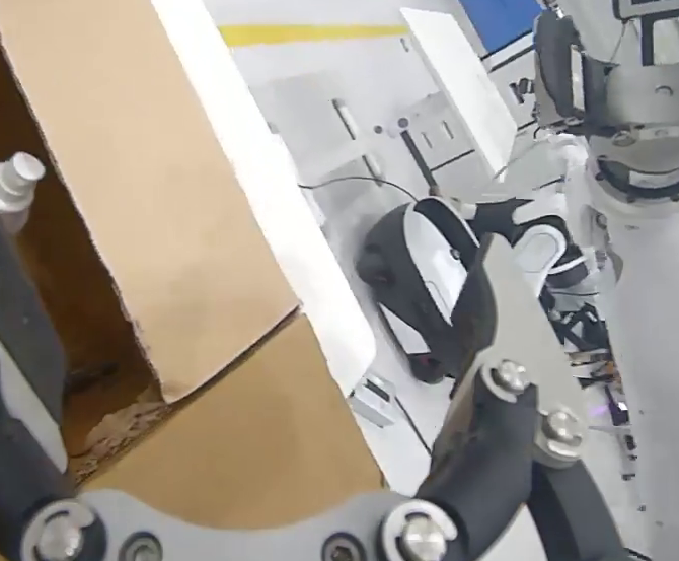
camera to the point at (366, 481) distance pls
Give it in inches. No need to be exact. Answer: 12 in
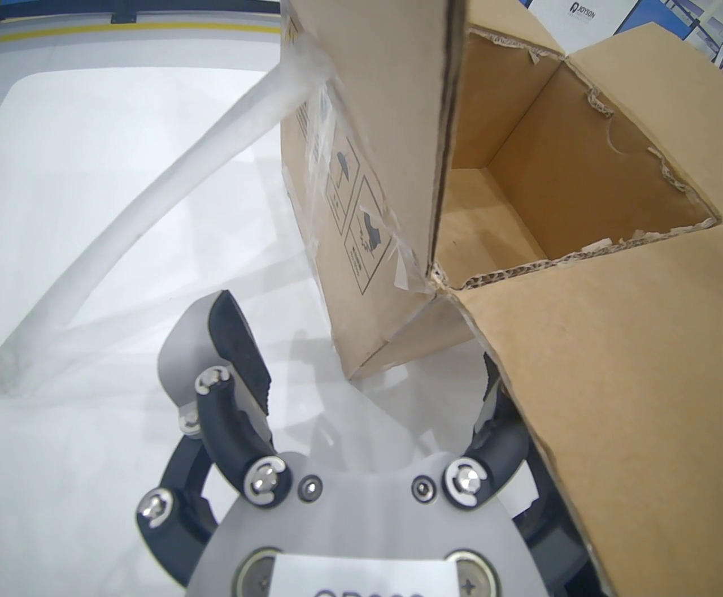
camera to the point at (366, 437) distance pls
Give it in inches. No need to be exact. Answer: 8 in
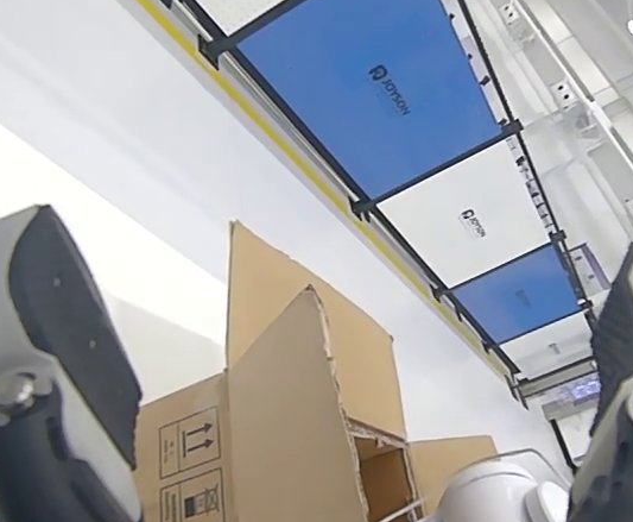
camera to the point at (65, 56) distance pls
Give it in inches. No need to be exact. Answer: 67 in
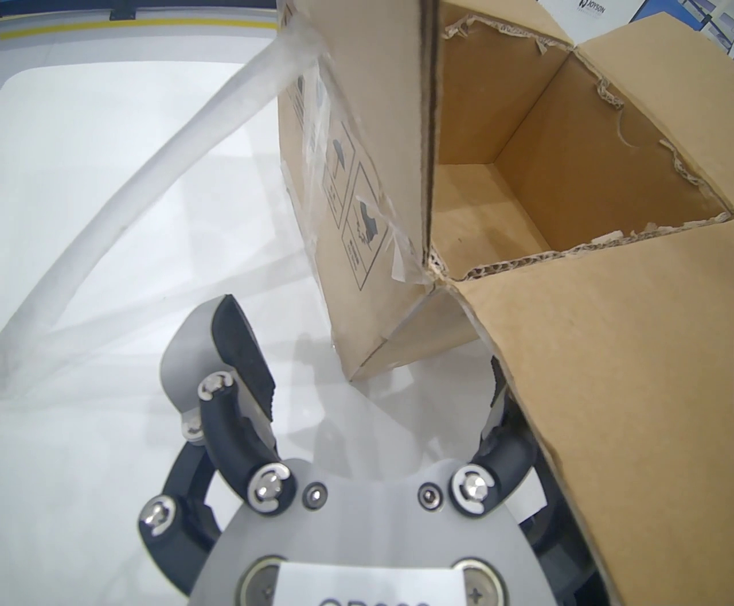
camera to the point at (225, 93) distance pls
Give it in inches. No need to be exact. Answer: 5 in
